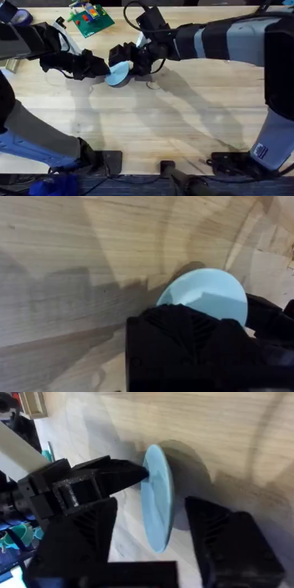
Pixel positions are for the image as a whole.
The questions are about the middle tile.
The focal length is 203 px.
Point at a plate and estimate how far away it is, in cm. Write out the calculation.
Location: (205, 292)
Edges: (171, 283), (247, 301)
Span in pixels = sqrt((247 - 171)**2 + (301 - 283)**2) = 78 px
Actual span ~ 7.4 cm
Distance from the camera = focal length * actual span / span in pixels = 203 * 7.4 / 78 = 19.3 cm
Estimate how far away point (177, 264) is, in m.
0.196
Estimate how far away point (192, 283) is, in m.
0.173
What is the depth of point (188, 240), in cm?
19.8
